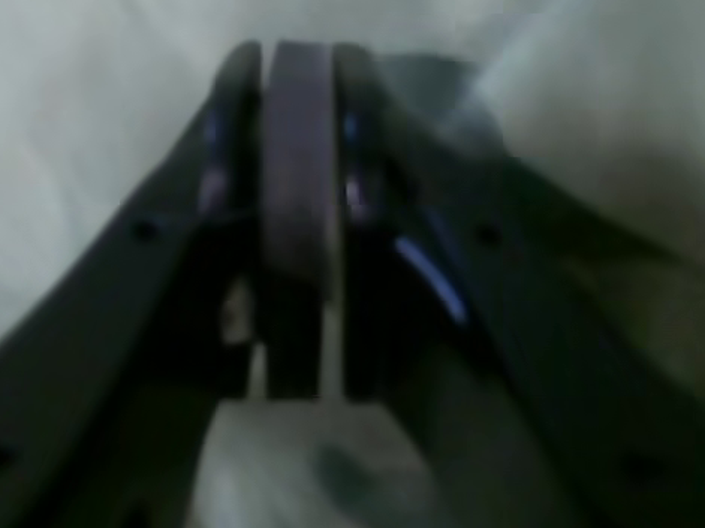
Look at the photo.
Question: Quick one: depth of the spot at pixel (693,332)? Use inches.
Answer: 4.7

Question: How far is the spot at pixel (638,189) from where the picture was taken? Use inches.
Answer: 4.5

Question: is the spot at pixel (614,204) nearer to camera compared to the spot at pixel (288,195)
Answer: No.

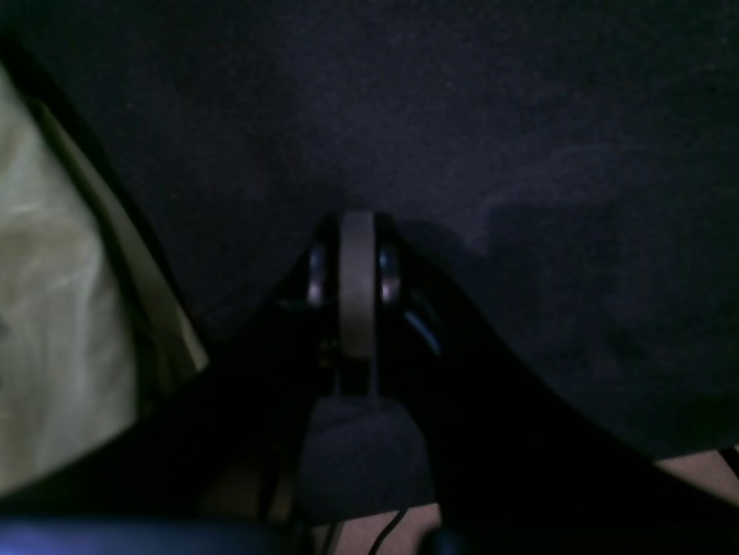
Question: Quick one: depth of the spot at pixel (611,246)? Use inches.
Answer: 5.8

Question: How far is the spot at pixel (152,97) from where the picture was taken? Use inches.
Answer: 6.5

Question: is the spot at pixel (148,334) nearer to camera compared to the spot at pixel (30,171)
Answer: No.

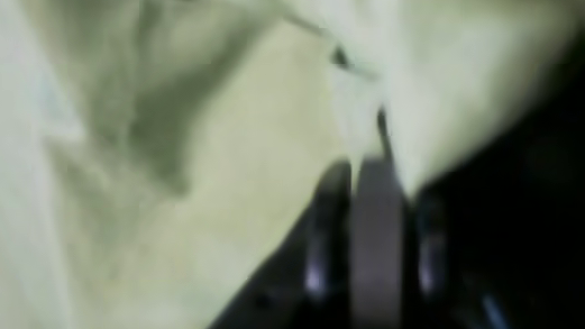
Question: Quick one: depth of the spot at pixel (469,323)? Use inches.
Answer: 3.2

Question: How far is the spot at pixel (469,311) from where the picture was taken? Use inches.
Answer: 3.2

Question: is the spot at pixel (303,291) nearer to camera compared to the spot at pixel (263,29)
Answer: Yes.

